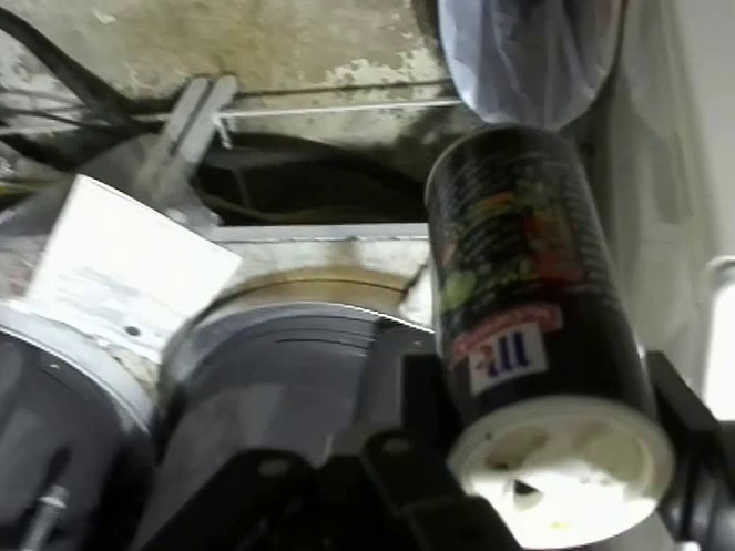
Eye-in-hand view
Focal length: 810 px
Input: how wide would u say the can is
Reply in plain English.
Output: Approximately 34 mm.
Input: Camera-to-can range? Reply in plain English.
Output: Close to 139 mm.
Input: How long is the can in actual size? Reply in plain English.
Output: 93 mm or so.
